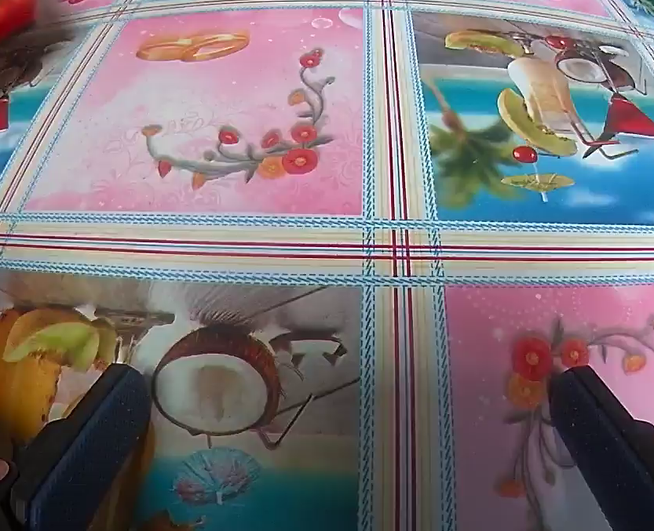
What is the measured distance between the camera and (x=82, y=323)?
125mm

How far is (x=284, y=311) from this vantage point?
0.413 feet

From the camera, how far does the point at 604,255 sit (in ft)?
0.429

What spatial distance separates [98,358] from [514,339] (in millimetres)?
111

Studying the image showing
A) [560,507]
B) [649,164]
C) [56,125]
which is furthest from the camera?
[56,125]

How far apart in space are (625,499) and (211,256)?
119mm

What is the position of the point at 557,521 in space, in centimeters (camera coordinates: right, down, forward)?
(5.3, 6.1, 9.2)

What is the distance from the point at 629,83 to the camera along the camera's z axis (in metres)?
0.178

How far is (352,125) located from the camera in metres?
0.163

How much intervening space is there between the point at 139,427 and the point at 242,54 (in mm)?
154

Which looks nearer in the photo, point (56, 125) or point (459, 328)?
point (459, 328)

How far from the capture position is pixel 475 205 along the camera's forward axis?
0.143 meters

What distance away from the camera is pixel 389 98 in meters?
0.171

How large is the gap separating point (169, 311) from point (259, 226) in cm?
3.7

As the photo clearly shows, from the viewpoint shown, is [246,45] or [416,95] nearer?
[416,95]

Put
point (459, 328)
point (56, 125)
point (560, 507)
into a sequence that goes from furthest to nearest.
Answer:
1. point (56, 125)
2. point (459, 328)
3. point (560, 507)

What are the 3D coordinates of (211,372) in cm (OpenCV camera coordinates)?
(-2.9, 2.7, 11.7)

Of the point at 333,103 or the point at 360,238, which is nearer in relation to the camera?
the point at 360,238

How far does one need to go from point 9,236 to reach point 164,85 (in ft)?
0.285

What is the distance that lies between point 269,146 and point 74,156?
0.249 ft

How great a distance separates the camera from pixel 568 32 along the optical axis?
19.9 centimetres

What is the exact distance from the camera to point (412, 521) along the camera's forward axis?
0.096 metres

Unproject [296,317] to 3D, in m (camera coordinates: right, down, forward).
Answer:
(-0.008, 0.014, 0.125)
